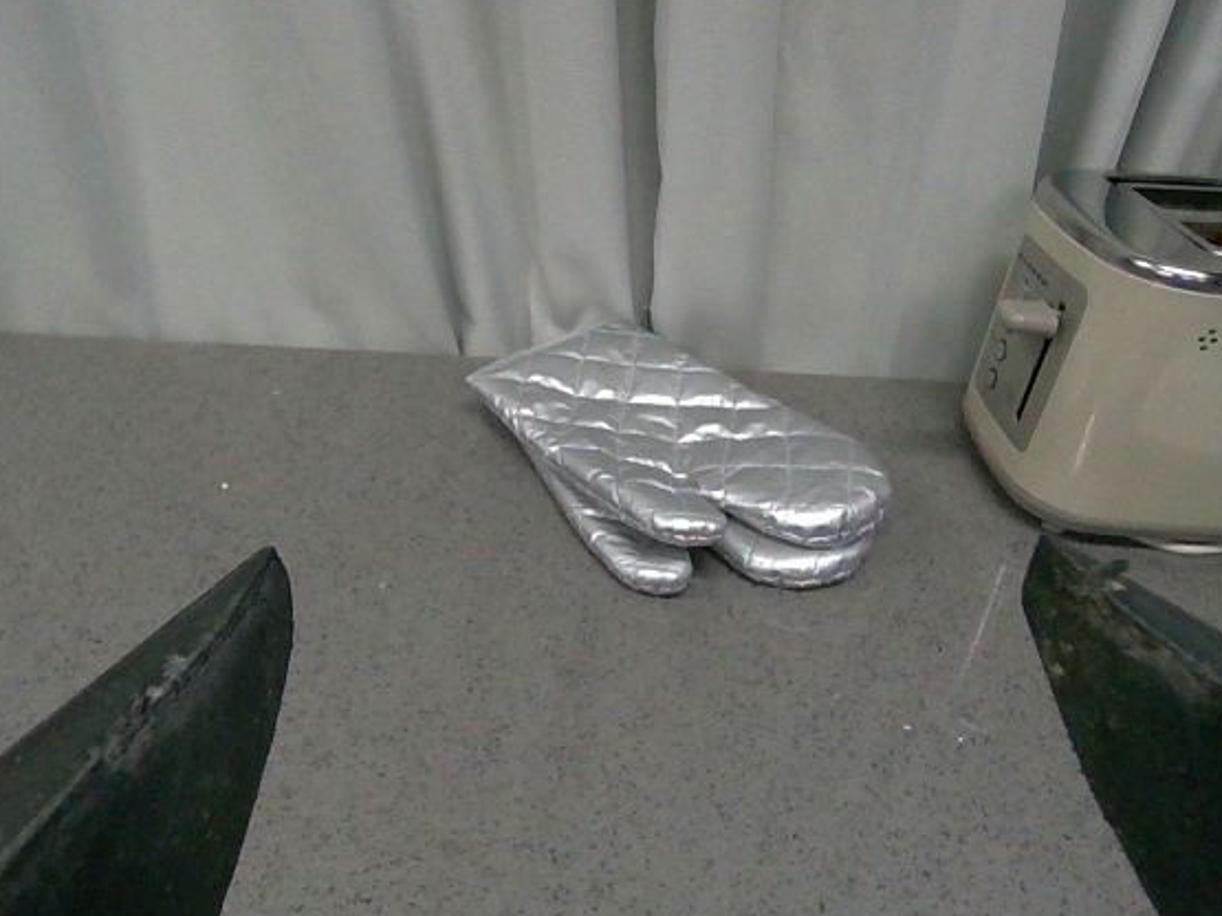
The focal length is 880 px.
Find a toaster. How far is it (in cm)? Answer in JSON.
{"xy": [1117, 399], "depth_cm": 47.6}
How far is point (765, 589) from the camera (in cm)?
49.8
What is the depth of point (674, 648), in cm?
45.8
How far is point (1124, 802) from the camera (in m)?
0.084
